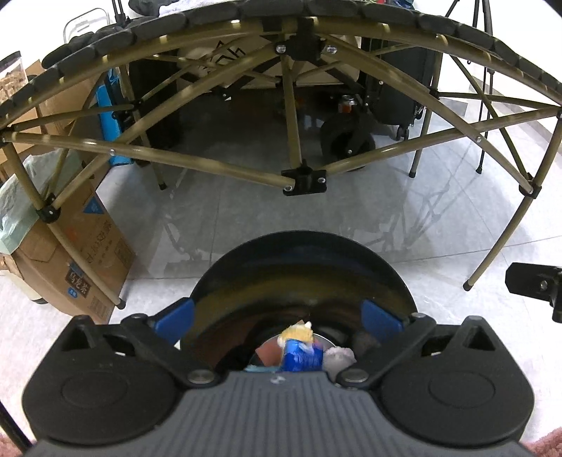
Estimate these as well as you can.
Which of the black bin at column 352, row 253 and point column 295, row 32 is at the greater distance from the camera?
The black bin at column 352, row 253
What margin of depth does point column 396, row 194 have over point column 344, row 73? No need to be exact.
107 mm
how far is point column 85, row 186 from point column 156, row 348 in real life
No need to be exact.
516 mm
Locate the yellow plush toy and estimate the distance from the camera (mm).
Not in the image
